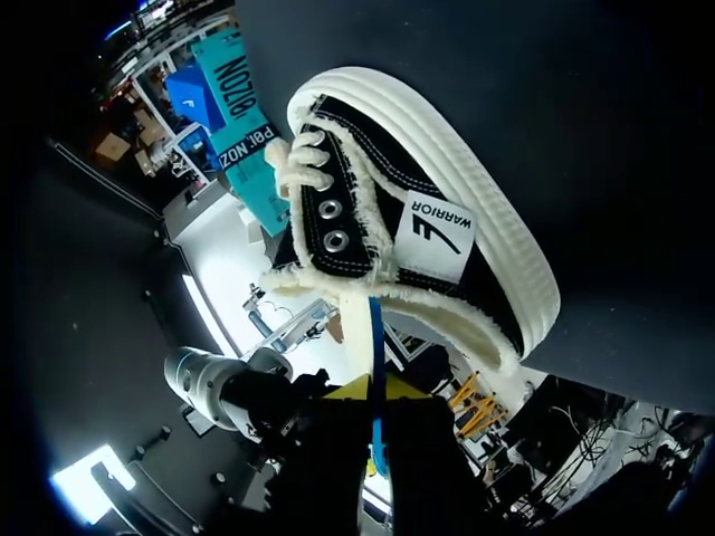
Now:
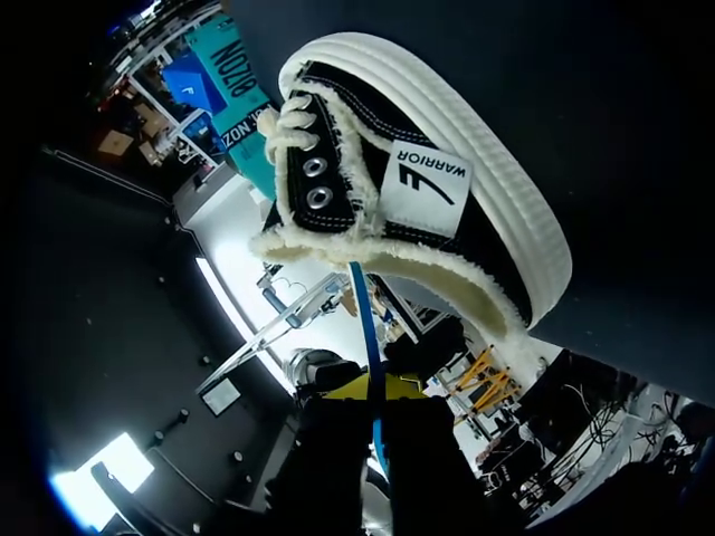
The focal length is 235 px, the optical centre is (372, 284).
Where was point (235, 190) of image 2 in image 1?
[224, 209]
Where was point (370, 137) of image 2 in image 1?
[383, 184]
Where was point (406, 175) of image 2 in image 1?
[418, 226]
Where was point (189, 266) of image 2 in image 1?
[174, 282]
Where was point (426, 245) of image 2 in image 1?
[435, 291]
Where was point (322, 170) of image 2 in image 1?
[337, 213]
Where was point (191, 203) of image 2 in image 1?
[181, 218]
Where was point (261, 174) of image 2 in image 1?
[258, 199]
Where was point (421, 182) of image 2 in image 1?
[432, 232]
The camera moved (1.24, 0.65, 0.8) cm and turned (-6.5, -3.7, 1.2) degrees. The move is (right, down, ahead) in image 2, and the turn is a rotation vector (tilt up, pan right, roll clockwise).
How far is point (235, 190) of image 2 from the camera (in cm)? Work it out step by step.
Same point in image 1: (224, 209)
Lens distortion: too large to triangulate
Depth by eye ≈ 300.0 cm
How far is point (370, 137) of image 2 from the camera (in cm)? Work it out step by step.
Same point in image 1: (383, 184)
Lens distortion: too large to triangulate
Depth by eye ≈ 9.4 cm
